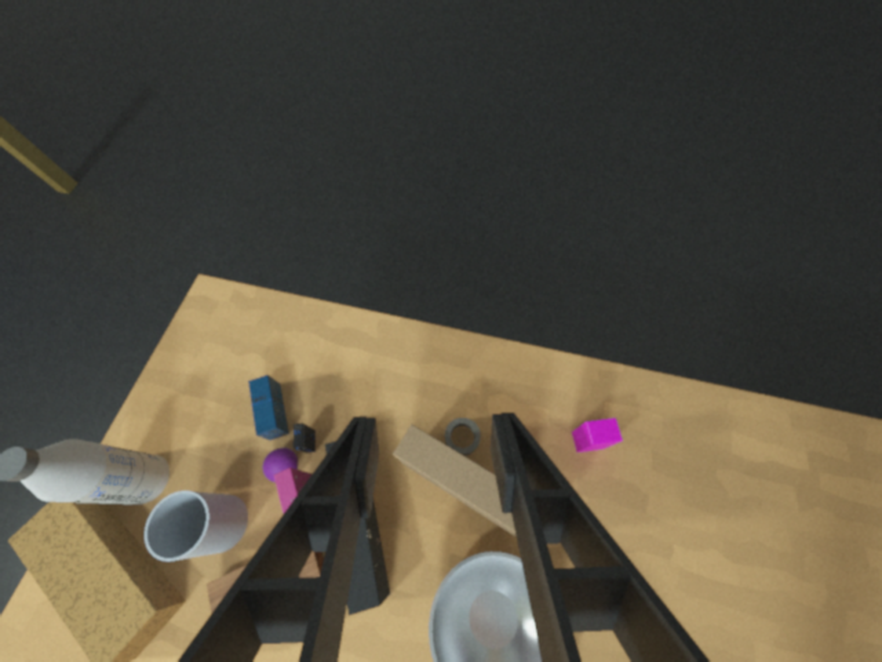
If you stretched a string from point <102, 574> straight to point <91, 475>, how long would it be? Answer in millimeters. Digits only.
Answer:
120
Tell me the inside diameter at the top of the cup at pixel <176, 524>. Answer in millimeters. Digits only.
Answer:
63
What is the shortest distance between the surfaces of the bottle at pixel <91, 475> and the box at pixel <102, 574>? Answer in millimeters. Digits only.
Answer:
19
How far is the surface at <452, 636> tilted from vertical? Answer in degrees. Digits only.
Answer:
49
